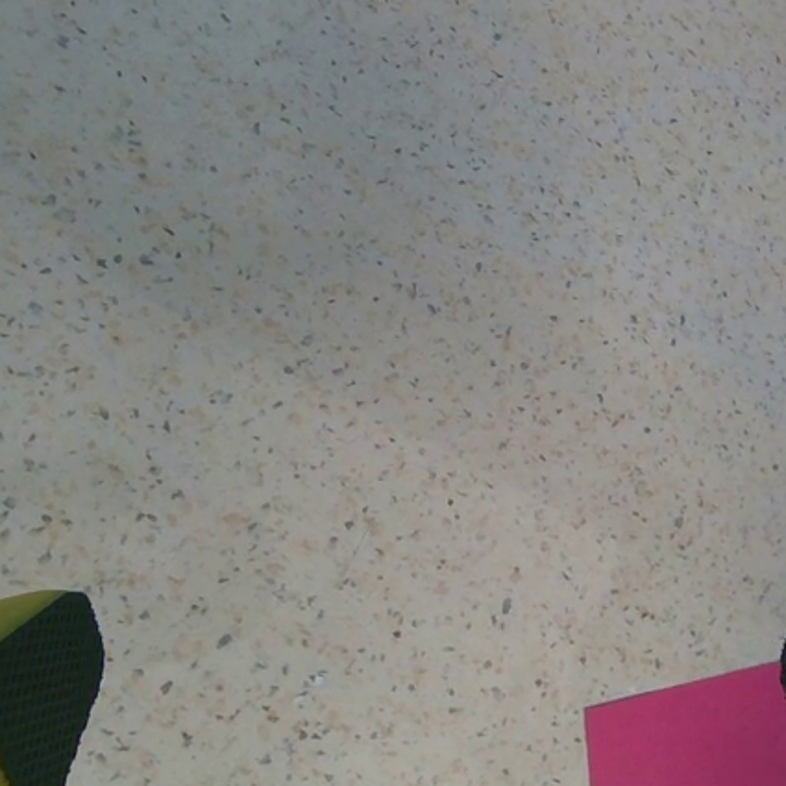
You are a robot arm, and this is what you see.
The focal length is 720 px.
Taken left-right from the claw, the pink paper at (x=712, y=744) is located 4 in to the right.
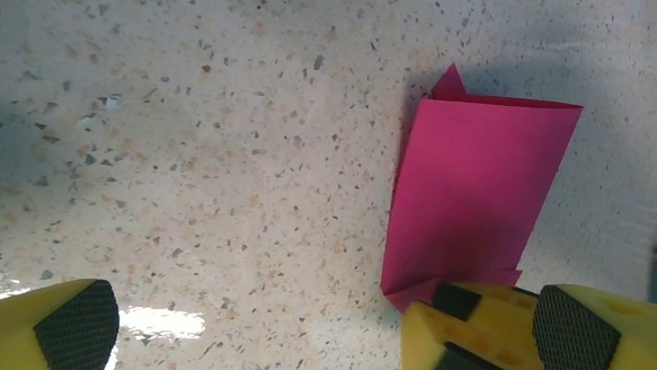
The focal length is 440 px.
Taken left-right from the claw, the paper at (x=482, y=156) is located 3 in to the right.
